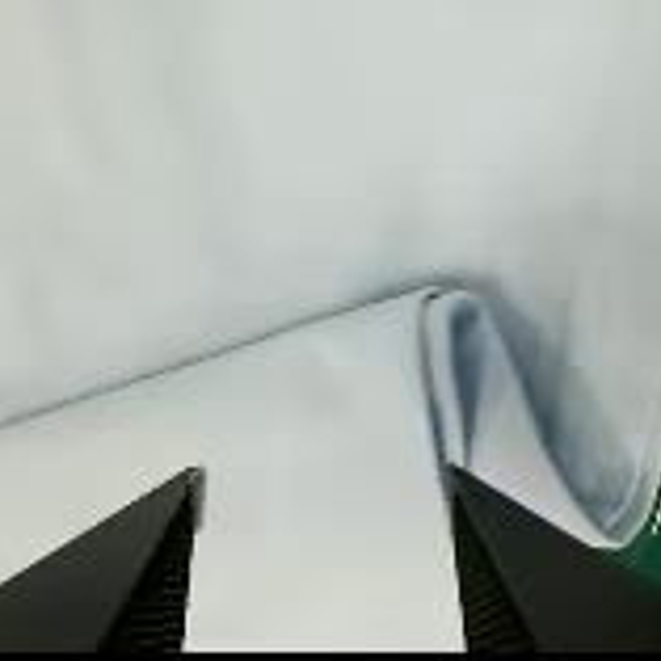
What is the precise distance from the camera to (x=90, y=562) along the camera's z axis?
0.124 meters

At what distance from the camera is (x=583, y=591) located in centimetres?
12.0

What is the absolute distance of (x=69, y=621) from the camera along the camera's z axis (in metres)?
0.108

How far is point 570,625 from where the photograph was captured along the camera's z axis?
0.388ft

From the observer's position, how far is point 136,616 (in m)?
0.126

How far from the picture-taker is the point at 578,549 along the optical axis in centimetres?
13.4

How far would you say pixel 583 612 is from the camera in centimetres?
11.6

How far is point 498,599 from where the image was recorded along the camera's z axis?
0.145 meters
